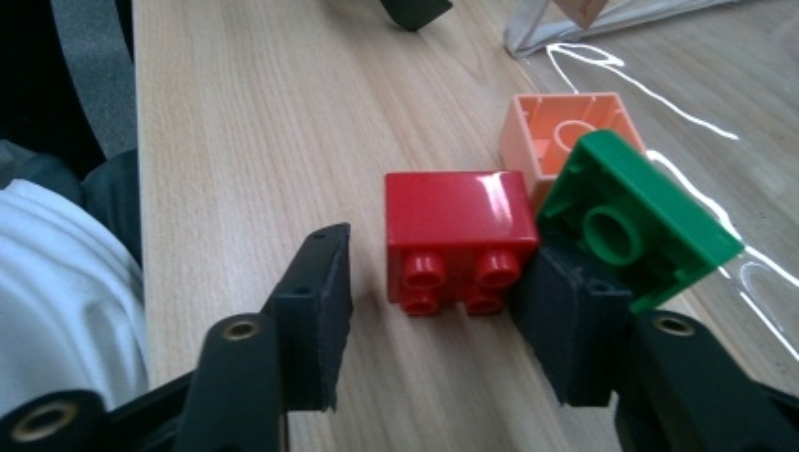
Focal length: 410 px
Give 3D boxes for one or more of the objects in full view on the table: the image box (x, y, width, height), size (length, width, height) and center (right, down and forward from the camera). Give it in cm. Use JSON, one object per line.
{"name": "red toy brick", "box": [384, 171, 155, 145], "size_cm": [3.2, 2.6, 2.8], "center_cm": [1.3, 0.6, 10.3]}

